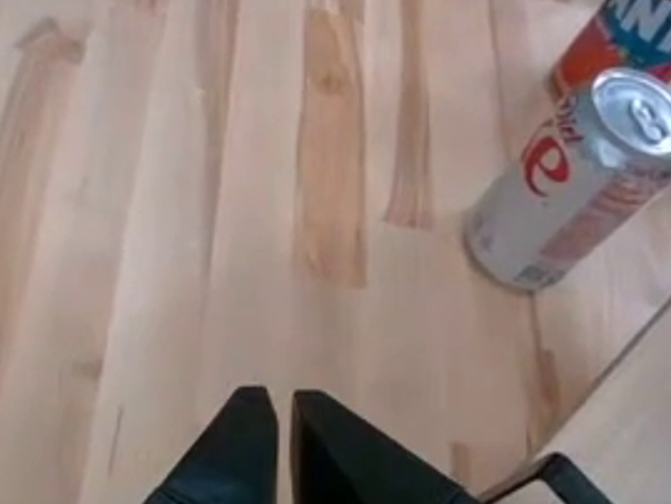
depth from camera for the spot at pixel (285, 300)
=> about 42.7 cm
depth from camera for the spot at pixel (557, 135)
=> about 41.3 cm
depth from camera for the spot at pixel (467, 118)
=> about 55.2 cm
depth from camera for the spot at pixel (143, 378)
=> about 37.5 cm
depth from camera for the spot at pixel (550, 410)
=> about 44.9 cm
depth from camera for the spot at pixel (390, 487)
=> about 7.6 cm
